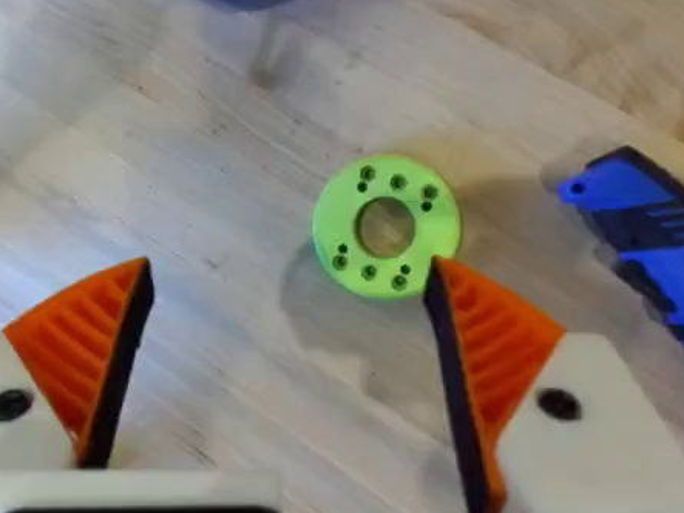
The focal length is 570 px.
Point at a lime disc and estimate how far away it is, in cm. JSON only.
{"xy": [385, 187], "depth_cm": 34.1}
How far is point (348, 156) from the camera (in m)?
0.365
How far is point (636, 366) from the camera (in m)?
0.335
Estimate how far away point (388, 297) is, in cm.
36.7
